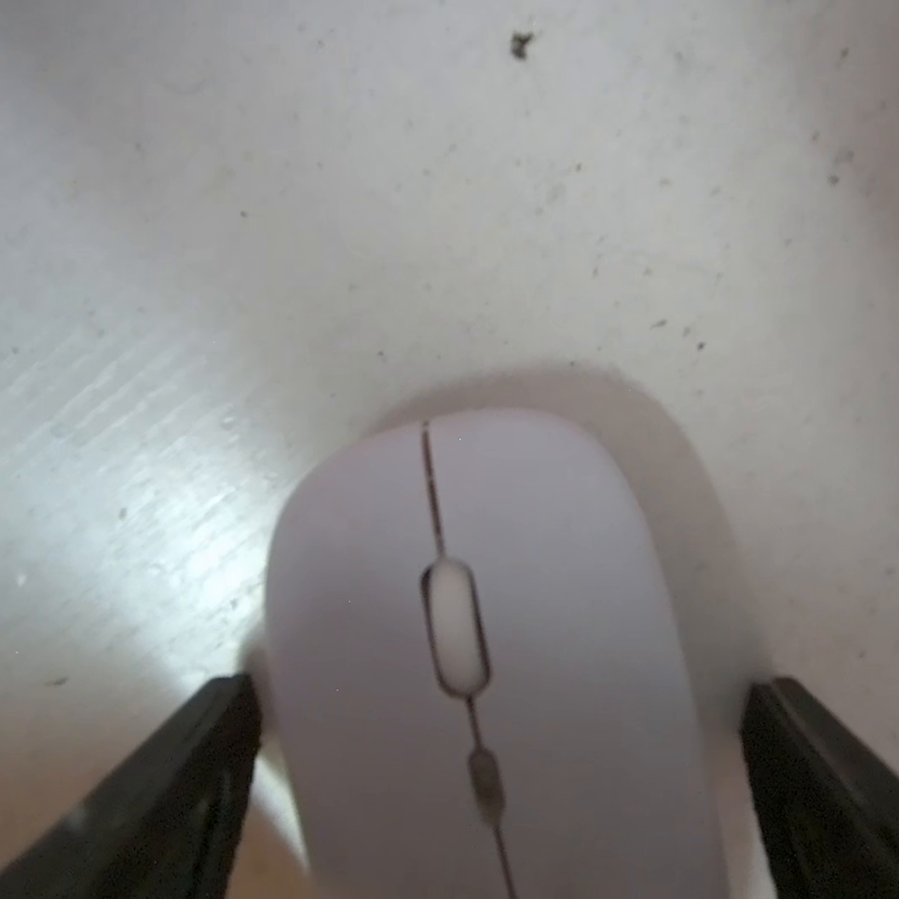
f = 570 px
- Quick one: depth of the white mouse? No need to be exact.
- Approximately 3 in.
